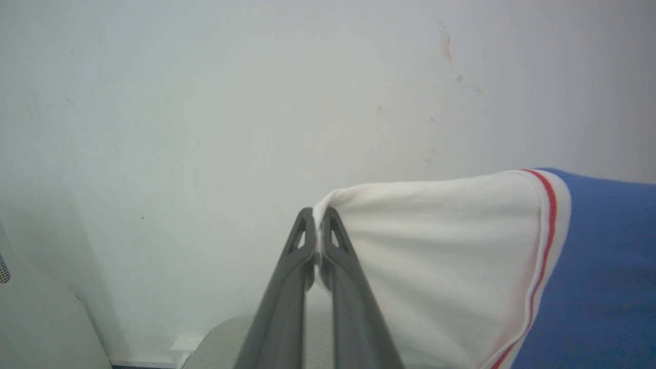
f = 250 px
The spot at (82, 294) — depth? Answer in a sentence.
The spot at (82, 294) sits about 76.6 cm away.

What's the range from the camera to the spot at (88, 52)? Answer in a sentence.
It's 58.4 cm away.

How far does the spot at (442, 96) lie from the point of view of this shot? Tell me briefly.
About 56.5 cm.

